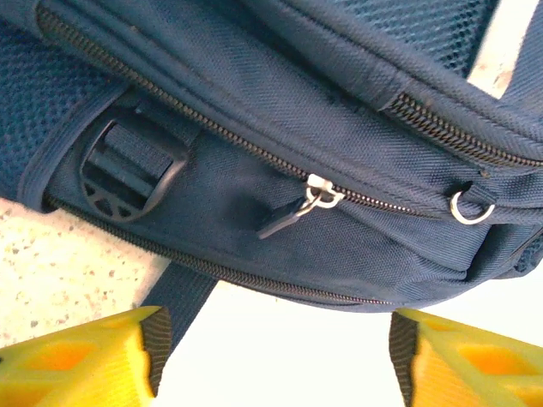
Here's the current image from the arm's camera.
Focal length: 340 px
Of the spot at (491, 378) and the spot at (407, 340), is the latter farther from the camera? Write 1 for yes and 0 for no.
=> 1
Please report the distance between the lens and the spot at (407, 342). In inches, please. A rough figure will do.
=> 3 inches.
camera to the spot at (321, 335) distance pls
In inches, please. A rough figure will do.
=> 7 inches.
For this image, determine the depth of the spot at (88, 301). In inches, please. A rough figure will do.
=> 6 inches.
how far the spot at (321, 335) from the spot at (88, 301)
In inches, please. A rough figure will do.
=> 5 inches.
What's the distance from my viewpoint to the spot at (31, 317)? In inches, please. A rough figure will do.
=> 5 inches.
